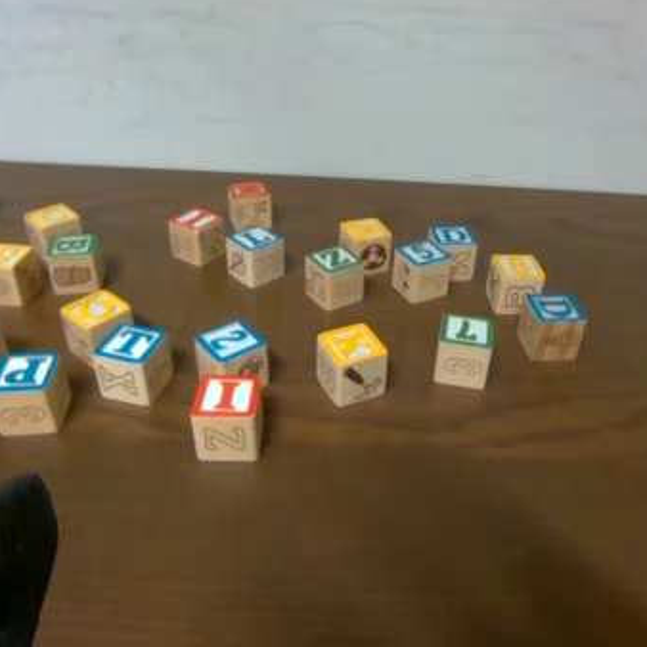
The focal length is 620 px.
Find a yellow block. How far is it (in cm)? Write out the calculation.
Location: (353, 343)
Endpoints: (328, 350), (377, 338)
Span in the image = √((377 − 328)² + (350 − 338)²) = 50 px
Physical span ≈ 2.7 cm
Distance = focal length × physical span / span in the image = 620 × 2.7 / 50 = 33.5 cm
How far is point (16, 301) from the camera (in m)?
0.40
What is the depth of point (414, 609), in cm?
24.4
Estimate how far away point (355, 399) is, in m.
0.34
